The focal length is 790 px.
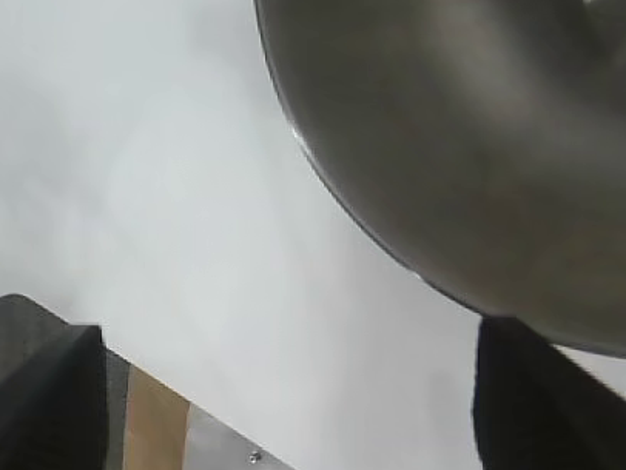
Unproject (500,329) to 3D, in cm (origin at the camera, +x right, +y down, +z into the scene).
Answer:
(2.6, 1.3, 11.5)

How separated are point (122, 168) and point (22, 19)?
4.20 inches

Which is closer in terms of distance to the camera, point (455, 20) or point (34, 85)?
point (455, 20)

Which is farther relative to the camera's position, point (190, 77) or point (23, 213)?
point (23, 213)

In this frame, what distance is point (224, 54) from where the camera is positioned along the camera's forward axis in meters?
0.351

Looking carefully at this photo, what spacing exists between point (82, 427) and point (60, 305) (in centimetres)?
33.9

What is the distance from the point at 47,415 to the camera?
0.095 m

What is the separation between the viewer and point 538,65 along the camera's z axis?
0.864 ft

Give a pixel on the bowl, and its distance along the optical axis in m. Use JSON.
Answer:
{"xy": [517, 56], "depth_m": 0.263}

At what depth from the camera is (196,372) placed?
1.262ft

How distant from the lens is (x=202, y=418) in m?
0.390

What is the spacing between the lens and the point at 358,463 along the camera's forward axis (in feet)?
1.127

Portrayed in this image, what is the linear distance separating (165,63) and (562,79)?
7.40 inches

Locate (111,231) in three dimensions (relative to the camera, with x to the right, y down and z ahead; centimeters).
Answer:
(-10.3, -0.2, 40.2)

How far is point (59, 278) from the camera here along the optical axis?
0.428 m

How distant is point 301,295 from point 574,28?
156mm

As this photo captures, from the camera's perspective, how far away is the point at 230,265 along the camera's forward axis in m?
0.366

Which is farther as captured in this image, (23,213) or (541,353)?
(23,213)
